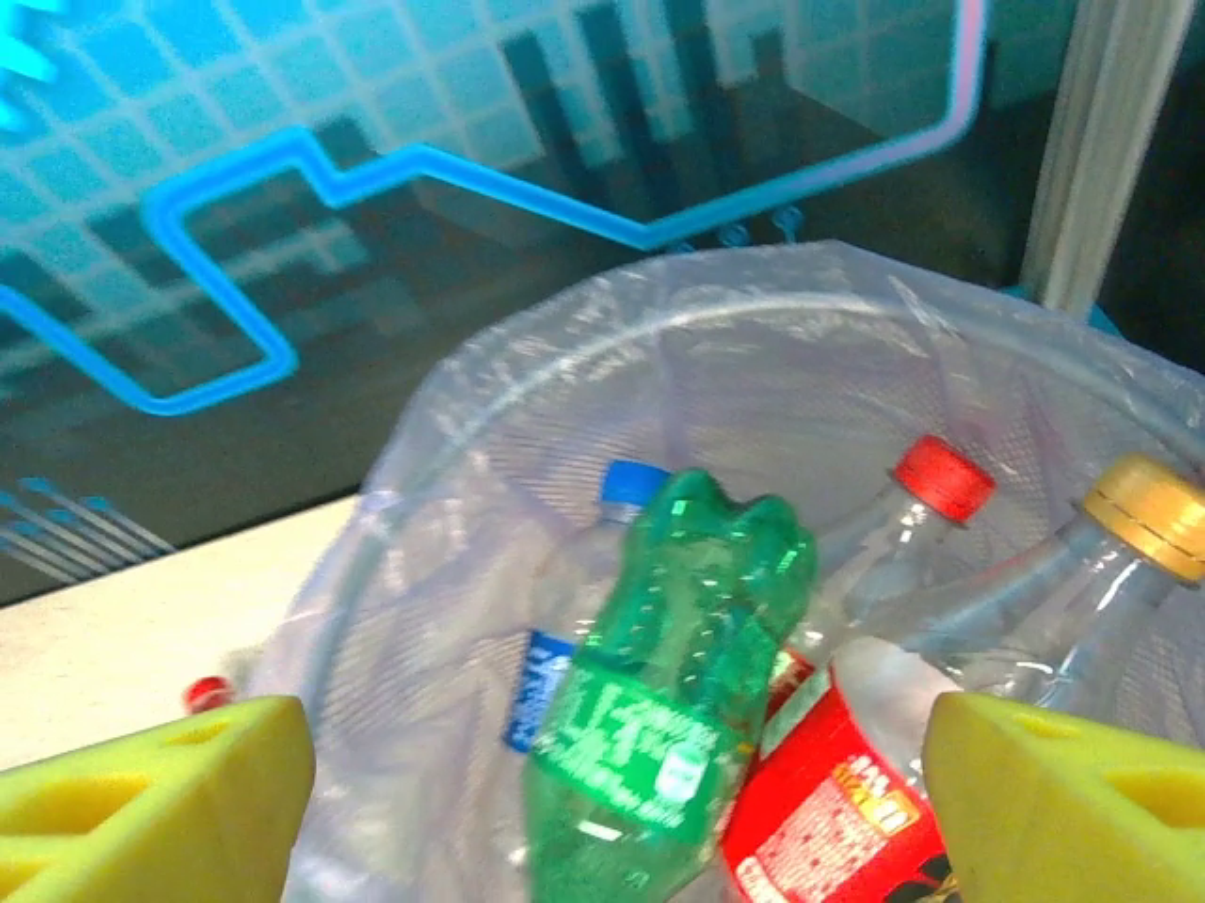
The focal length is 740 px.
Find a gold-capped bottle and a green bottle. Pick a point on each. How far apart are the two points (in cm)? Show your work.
Gold-capped bottle: pixel (1149, 518), depth ≈ 17.1 cm
Green bottle: pixel (669, 715), depth ≈ 19.9 cm
Difference across the image ≈ 12.4 cm
Depth difference = 19.9 - 17.1 = 2.8 cm
Total distance = √(difference across the image² + depth difference²) = √(12.4² + 2.8²) = 12.7 cm
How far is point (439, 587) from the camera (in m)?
0.256
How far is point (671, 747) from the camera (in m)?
0.196
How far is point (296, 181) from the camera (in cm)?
42.0
